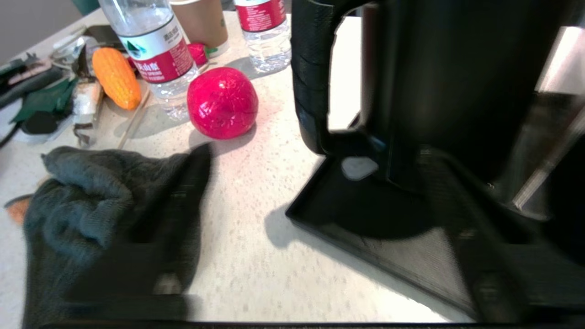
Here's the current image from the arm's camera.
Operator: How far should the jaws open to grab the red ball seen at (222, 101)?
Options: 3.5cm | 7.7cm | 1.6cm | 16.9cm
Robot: 7.7cm
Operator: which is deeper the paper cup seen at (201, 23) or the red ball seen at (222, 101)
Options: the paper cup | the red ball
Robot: the paper cup
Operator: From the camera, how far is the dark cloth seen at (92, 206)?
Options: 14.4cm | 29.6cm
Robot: 29.6cm
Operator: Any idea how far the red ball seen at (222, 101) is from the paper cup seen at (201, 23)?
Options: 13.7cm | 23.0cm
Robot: 23.0cm
